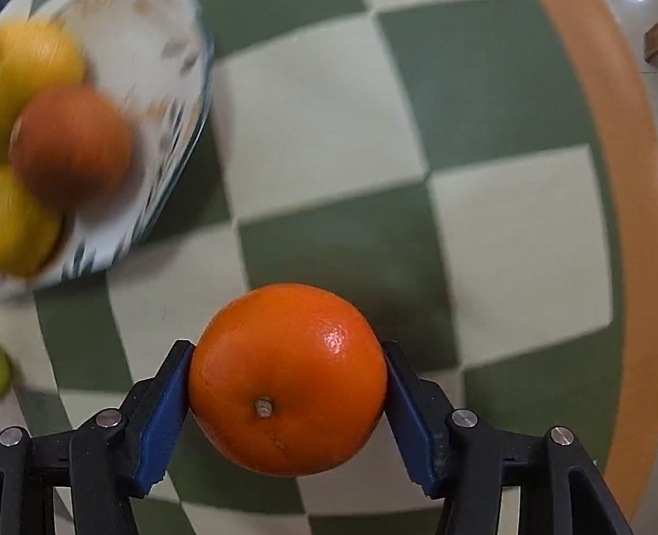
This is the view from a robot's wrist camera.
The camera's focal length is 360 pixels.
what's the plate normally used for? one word serving
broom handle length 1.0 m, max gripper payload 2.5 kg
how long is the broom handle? 1.0 m
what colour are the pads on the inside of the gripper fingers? dark blue
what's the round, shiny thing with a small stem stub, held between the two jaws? an orange citrus fruit
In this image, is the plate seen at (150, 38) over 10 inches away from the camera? No.
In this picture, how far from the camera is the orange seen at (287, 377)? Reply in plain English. The orange seen at (287, 377) sits about 3.3 inches away.
